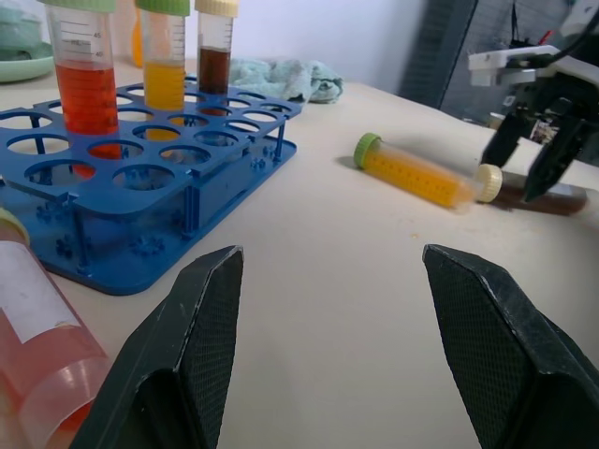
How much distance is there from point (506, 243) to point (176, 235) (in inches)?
9.33

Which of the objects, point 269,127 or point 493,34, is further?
point 493,34

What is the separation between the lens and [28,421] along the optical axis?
0.102m

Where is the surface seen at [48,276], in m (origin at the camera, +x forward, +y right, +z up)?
(0.138, -0.095, -0.019)

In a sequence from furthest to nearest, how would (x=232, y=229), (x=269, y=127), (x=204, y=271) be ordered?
(x=269, y=127) > (x=232, y=229) > (x=204, y=271)

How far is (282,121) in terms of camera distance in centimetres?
29.4

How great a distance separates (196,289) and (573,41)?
13.73 inches

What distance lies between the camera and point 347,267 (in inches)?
8.39

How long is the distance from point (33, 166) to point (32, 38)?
1.190 ft

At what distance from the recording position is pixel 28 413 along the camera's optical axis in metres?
0.102

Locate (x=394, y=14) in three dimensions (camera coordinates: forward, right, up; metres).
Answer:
(1.026, 0.268, 0.596)

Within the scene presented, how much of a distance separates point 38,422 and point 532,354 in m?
0.123

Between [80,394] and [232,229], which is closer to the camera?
[80,394]

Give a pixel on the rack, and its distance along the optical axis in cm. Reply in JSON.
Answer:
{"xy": [141, 179], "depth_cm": 18.3}

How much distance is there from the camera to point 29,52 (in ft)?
1.390

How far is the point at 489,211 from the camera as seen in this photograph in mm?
320

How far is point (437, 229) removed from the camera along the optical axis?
27.8 centimetres

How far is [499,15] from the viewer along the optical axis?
1050 millimetres
